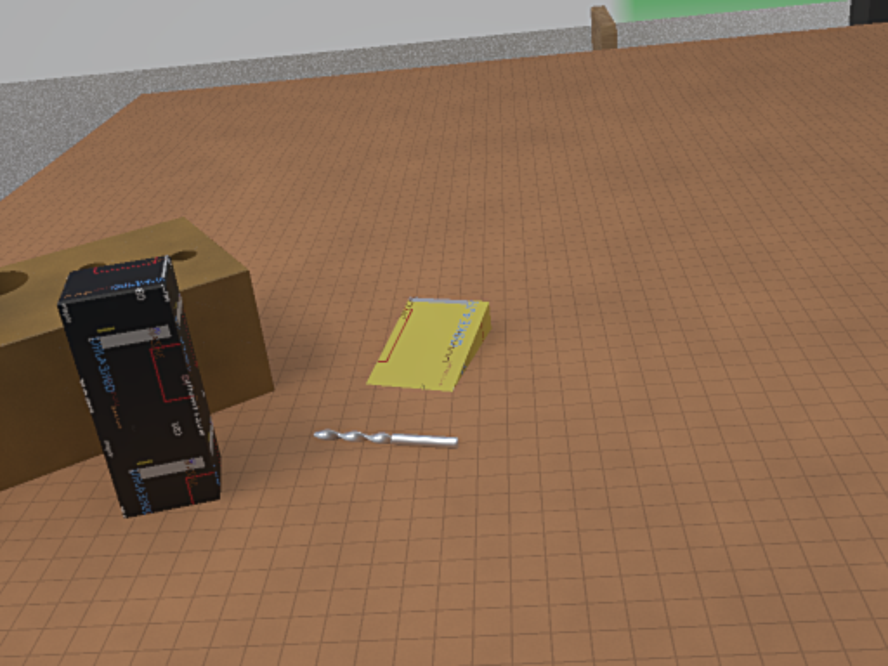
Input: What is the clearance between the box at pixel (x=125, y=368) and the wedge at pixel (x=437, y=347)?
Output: 74 mm
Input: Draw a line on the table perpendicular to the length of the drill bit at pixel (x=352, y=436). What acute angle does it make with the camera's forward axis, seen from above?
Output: 15°
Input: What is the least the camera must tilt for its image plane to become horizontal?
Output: 63°
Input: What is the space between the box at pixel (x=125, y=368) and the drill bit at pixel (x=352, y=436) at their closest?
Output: 37 mm
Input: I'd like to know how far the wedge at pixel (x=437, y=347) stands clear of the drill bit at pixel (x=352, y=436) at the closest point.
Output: 39 mm
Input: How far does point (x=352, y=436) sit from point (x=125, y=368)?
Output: 95 mm
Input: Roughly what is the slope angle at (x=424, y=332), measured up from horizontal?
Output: 14°
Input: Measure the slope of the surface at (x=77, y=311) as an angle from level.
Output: 89°
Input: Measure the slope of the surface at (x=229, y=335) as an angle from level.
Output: 90°
